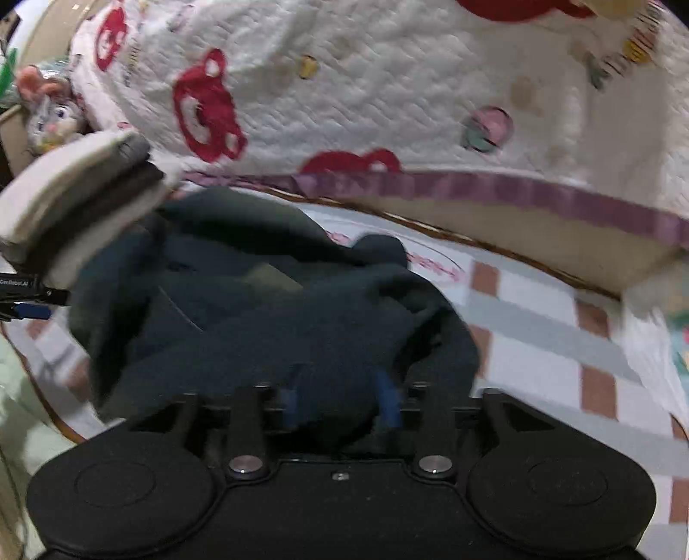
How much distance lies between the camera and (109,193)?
18.02 inches

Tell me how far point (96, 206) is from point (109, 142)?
12.8cm

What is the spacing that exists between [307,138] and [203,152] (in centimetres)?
24.6

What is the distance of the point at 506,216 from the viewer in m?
0.398

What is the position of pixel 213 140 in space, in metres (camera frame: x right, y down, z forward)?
(-0.252, -0.310, 0.548)

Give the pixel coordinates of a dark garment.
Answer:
[275, 327]

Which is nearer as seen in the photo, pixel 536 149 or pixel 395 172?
pixel 536 149

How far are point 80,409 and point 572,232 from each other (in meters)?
0.668

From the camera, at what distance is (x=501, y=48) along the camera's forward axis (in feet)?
0.818

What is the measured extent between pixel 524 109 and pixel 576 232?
186 millimetres

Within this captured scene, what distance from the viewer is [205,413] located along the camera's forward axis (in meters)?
0.079

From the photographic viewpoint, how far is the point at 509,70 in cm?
26.4

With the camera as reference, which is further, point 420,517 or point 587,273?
point 587,273

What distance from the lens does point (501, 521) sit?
0.121 feet

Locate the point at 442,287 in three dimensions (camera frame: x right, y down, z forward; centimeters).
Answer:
(13.1, -0.9, 38.8)

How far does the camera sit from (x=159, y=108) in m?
0.508

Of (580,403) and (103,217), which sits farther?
(103,217)

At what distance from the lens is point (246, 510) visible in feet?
0.142
